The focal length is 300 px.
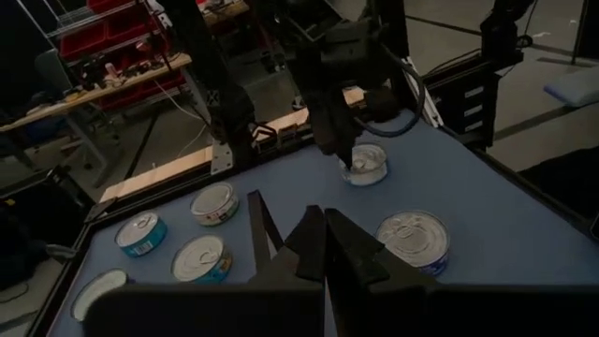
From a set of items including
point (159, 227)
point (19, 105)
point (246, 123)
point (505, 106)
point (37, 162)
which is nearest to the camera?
point (159, 227)

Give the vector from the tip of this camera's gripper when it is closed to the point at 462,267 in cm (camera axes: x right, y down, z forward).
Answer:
(17.5, 9.1, 23.5)

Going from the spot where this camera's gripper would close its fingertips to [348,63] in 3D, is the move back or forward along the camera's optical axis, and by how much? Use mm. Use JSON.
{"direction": "forward", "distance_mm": 229}

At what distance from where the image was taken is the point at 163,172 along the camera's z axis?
29.72 inches

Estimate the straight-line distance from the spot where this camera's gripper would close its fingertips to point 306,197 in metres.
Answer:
0.414

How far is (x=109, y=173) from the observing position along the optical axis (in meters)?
2.968

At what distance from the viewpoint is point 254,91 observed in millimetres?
3408

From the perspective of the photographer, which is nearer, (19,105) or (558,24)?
(558,24)

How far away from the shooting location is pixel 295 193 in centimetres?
54.1

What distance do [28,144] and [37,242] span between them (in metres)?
1.900

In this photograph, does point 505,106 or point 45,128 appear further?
point 45,128

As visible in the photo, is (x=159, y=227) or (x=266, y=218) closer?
(x=266, y=218)

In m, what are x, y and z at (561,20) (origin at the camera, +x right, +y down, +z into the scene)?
(2.231, -1.299, 2.581)

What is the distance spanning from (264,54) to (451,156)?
3173 millimetres

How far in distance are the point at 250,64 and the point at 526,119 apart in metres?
2.728

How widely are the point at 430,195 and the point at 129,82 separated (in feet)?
8.626

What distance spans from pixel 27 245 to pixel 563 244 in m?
2.807

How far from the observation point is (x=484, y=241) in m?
0.360

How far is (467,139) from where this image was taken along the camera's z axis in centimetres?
50.0

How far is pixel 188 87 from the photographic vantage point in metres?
3.284

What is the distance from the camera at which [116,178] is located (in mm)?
2842

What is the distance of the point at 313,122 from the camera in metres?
0.427

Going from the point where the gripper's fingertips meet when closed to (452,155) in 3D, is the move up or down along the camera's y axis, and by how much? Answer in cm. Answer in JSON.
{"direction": "up", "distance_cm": 4.4}

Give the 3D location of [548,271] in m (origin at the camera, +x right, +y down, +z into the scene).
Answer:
(0.259, 0.104, 0.313)

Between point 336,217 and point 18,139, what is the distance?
14.457 ft

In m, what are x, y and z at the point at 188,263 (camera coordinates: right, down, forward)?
(-0.166, 0.135, 0.443)

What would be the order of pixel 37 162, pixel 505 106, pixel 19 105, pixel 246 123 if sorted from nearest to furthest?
pixel 246 123
pixel 505 106
pixel 19 105
pixel 37 162
